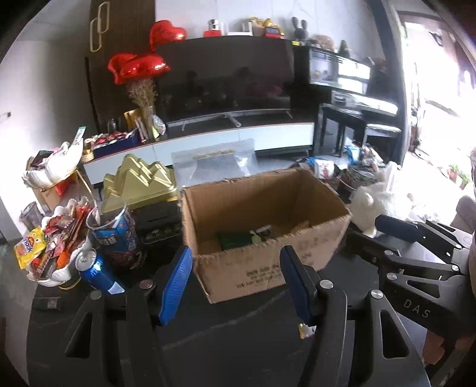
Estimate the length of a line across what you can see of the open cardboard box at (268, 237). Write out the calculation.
Physical span ≈ 20.3 cm
Opposite edges: (255, 174), (278, 286)
Span in pixels = √((278 − 255)² + (286 − 174)²) = 114 px
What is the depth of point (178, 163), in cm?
40.7
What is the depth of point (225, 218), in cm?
35.9
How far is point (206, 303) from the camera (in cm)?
28.7
